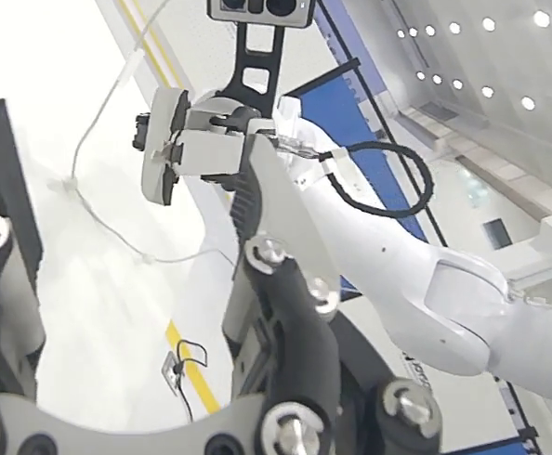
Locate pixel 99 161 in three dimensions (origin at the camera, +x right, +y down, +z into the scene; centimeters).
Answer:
(-19.7, -7.3, 48.3)

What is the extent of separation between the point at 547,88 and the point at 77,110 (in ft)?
22.273

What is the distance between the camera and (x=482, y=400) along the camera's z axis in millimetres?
4075

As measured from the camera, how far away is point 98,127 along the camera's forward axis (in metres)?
0.507

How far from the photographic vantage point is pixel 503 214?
6688mm

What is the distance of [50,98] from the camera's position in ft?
1.366

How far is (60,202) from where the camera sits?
0.385 metres

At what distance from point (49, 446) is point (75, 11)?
63.0 cm

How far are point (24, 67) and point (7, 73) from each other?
0.111 feet

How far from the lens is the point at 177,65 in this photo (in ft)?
10.100

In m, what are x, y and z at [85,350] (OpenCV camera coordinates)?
(-0.158, 0.107, 0.369)

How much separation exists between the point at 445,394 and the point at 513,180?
371.8 cm

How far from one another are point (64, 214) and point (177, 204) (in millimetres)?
299

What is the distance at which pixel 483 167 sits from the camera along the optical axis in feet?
22.084

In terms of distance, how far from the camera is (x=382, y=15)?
21.851ft

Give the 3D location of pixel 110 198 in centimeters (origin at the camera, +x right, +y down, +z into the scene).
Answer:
(-18.1, -2.9, 47.9)

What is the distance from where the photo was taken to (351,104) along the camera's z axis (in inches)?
124.08
